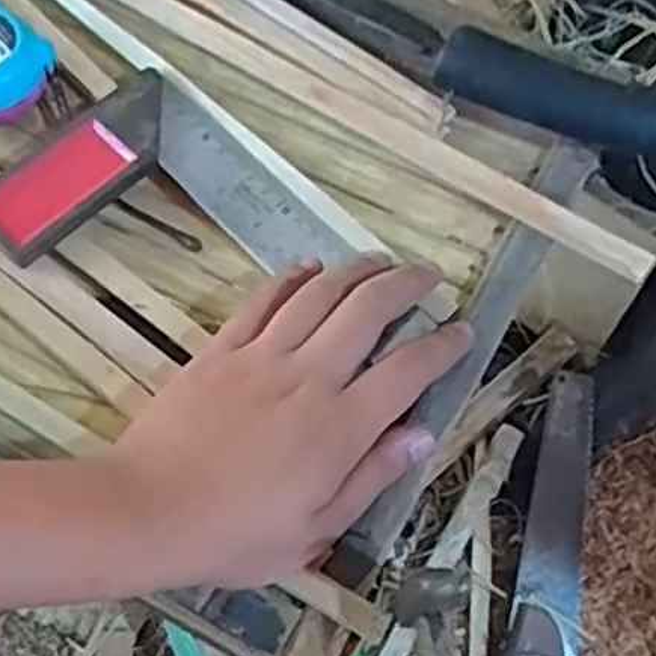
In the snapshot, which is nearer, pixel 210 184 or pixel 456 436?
pixel 210 184

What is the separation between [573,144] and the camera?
46.5 centimetres

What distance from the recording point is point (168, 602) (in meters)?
0.37

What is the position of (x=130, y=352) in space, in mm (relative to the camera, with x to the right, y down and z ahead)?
(-89, 11, 396)

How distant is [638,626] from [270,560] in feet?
1.61

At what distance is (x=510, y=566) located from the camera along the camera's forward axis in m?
0.75

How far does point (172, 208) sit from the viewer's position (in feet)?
1.45

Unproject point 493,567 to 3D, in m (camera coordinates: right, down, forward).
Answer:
(0.137, 0.200, 0.748)

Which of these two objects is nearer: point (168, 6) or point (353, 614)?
point (353, 614)

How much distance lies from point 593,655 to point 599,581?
2.35 inches

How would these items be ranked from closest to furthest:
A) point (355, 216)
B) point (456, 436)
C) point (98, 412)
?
point (98, 412)
point (355, 216)
point (456, 436)

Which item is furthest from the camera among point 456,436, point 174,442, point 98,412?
point 456,436

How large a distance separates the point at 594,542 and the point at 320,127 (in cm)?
46.1

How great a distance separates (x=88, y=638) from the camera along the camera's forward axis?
69.2 centimetres

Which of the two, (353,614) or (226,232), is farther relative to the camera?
(226,232)

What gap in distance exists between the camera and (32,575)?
305 mm

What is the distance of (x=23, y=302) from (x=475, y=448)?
470 mm

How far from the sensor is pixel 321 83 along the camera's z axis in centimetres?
47.2

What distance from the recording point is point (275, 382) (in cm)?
36.4

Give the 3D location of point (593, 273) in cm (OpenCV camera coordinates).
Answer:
(22.1, -4.3, 79.3)

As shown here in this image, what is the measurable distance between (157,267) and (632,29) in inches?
22.34

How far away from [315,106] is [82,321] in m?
0.16

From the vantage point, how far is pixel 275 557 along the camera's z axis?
0.35 metres
